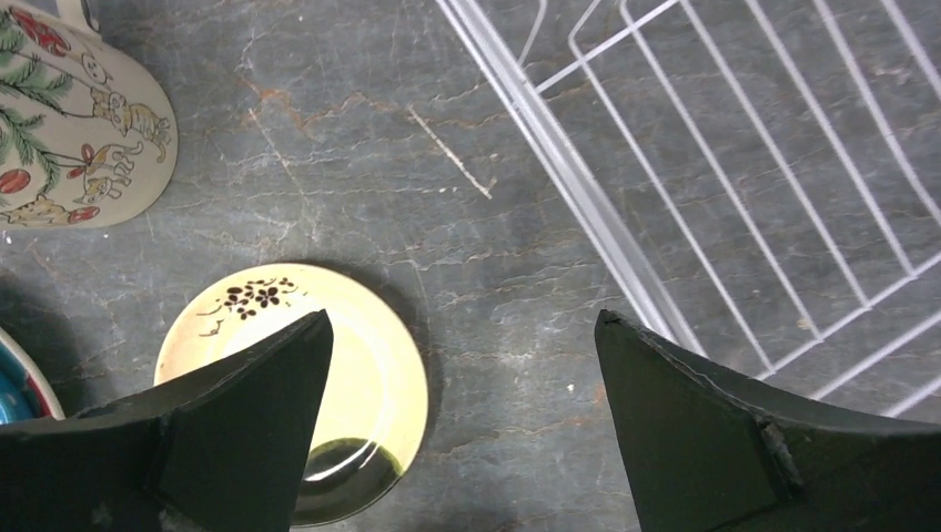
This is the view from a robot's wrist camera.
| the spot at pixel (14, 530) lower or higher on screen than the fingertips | lower |
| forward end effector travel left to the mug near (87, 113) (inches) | 3.7 |
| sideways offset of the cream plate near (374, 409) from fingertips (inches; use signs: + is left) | +2.1 |
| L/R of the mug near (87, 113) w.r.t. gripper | left |
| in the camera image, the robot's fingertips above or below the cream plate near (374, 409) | above |
